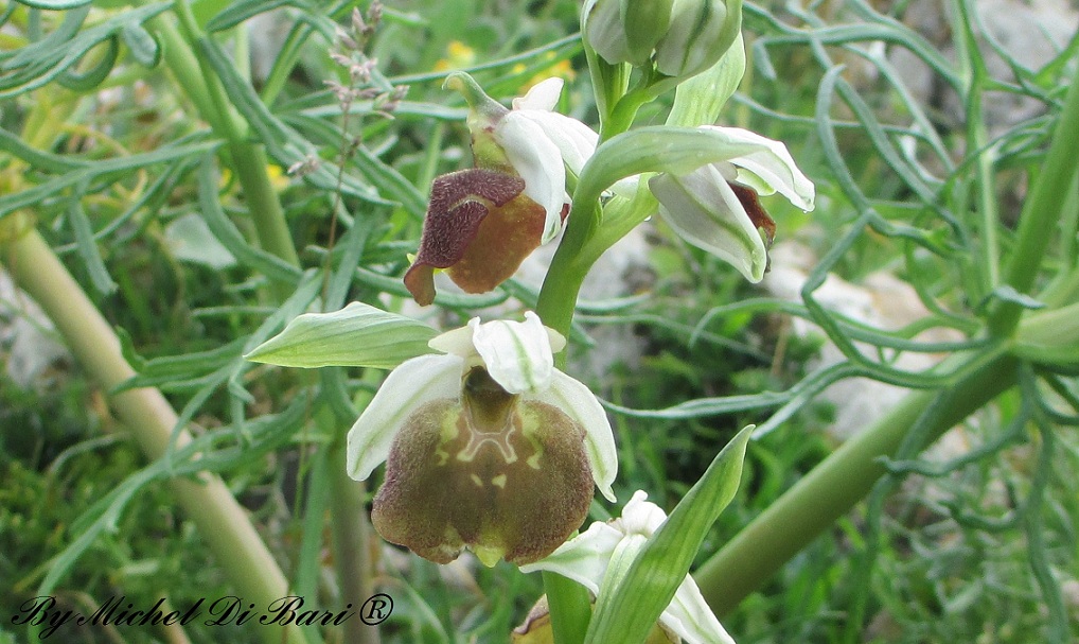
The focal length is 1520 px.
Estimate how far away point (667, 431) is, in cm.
32.4
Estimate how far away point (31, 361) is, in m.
0.332
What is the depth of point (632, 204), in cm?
15.4
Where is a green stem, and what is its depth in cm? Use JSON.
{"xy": [839, 483], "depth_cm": 22.8}
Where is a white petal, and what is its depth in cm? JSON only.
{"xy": [400, 407], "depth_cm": 15.2}
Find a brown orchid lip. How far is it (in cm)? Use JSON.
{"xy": [456, 222], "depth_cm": 14.7}
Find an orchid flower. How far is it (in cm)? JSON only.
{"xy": [483, 446], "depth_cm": 14.7}
